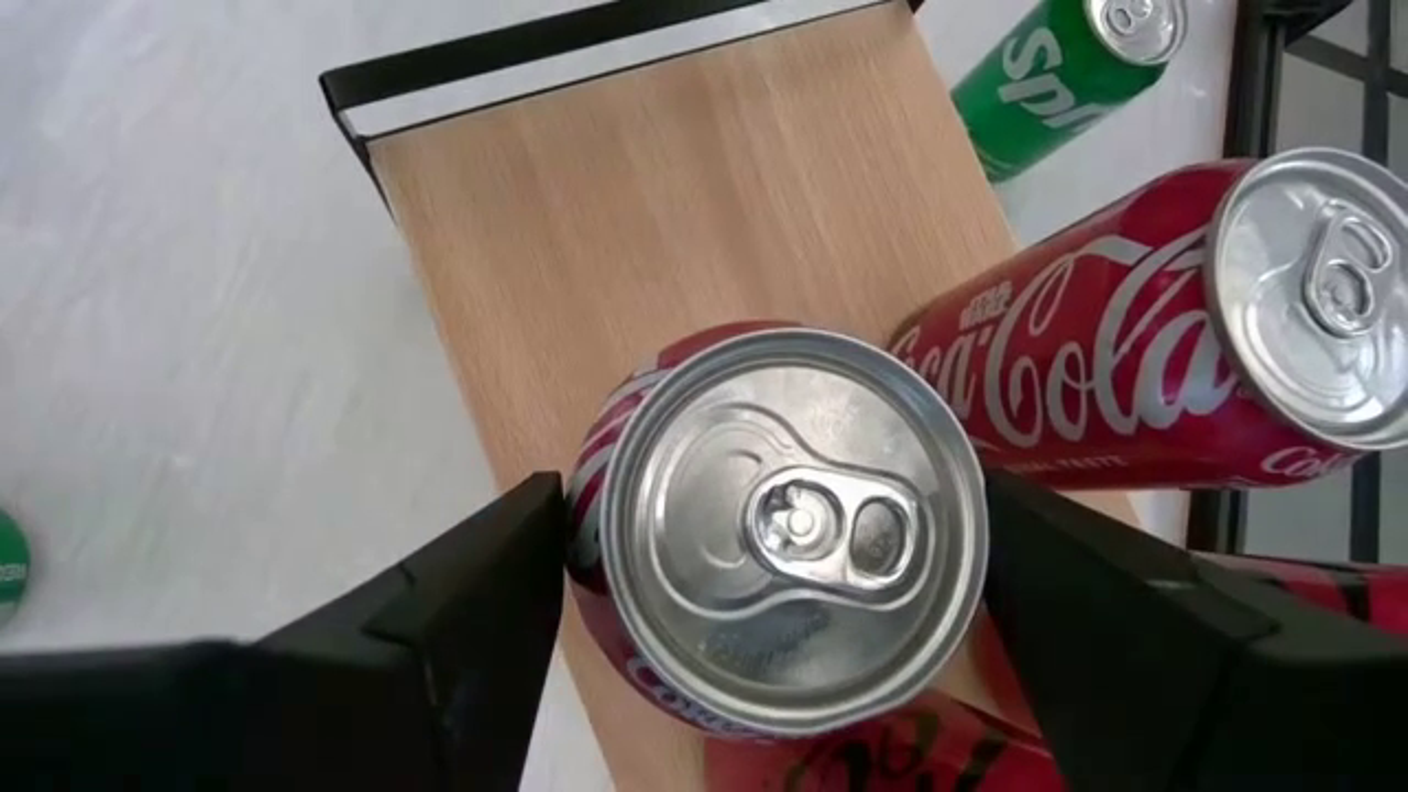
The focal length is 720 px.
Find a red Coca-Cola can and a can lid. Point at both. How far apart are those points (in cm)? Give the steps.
Red Coca-Cola can: at (1171, 353), depth ≈ 12.5 cm
Can lid: at (1307, 273), depth ≈ 12.6 cm
Offset across the image ≈ 2.9 cm
Depth offset = 12.6 - 12.5 = 0.1 cm
Straight-line distance = √(offset across the image² + depth offset²) = √(2.9² + 0.1²) = 2.9 cm
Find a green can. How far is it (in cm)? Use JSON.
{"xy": [1087, 51], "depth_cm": 31.4}
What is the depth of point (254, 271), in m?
0.343
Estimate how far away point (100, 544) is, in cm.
31.2
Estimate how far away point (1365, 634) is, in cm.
6.0
